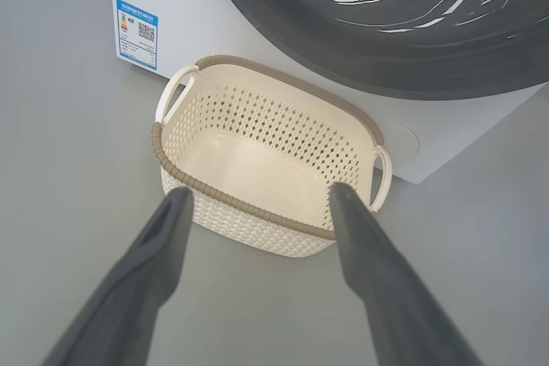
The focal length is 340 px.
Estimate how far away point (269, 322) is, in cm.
40.3
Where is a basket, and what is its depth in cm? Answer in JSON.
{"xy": [260, 139], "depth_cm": 54.6}
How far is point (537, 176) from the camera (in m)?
0.757
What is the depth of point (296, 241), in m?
0.383
